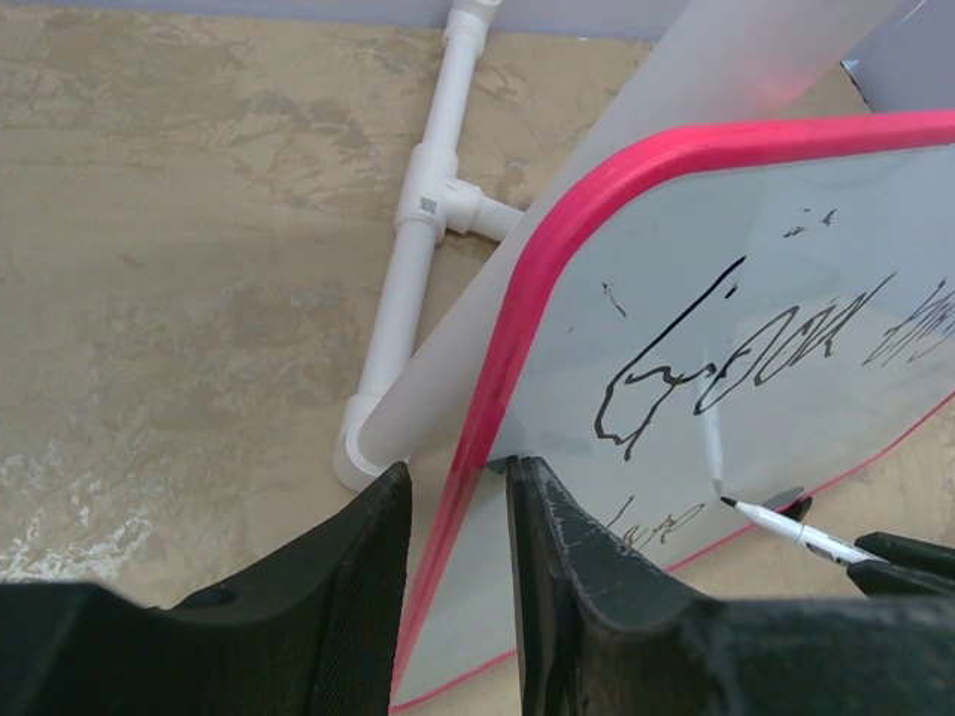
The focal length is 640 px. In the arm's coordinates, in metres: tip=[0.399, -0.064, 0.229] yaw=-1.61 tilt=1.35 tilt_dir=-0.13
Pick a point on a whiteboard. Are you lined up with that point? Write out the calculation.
Whiteboard: at (781, 275)
Spot straight below the gripper: (469, 468)
Offset right in the picture ≈ 0.059 m
Offset up in the picture ≈ 0.039 m
Picture right, in the arm's axes = (cos(yaw), sin(yaw)) = (cos(-1.61), sin(-1.61)) = (-0.039, -0.999)
Picture up, in the arm's axes = (-sin(yaw), cos(yaw)) = (0.999, -0.039)
Move = offset right × picture right + offset up × picture up = 0.059 × (-0.039, -0.999) + 0.039 × (0.999, -0.039) = (0.037, -0.060) m
Goal = tip + move = (0.399, -0.064) + (0.037, -0.060) = (0.436, -0.124) m
Length of the move = √(0.037² + (-0.060)²) = 0.070 m
Lined up (within 0.02 m)? 0.070 ≥ 0.02, so no
